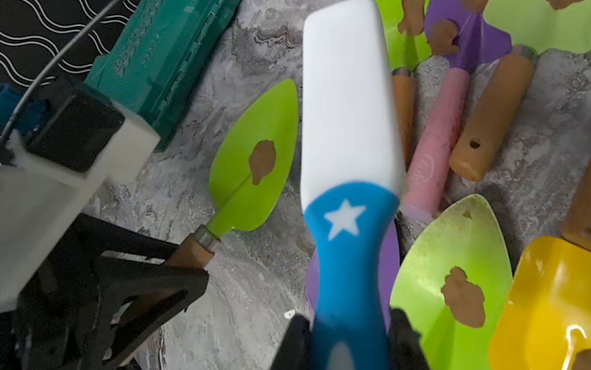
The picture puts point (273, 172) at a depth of 26.9 cm.
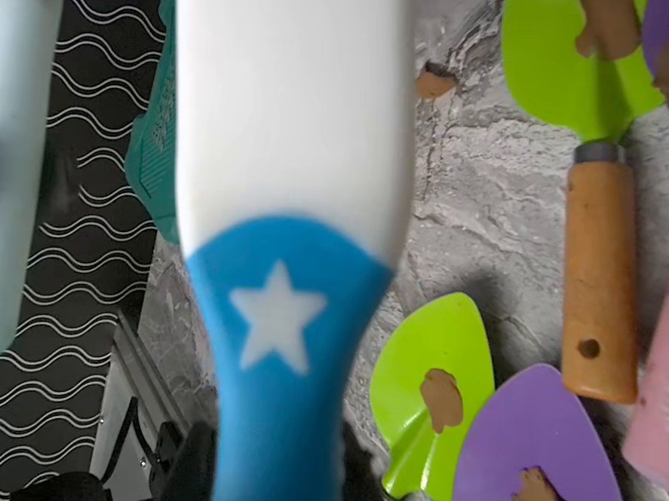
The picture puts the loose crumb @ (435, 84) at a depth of 28.5 cm.
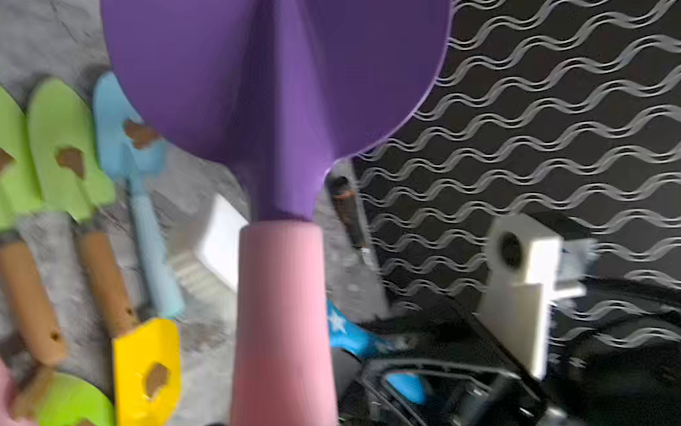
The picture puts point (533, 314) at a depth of 26.5 cm.
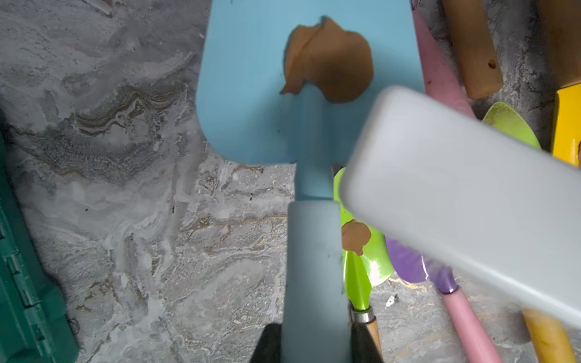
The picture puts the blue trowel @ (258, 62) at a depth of 9.5 cm.
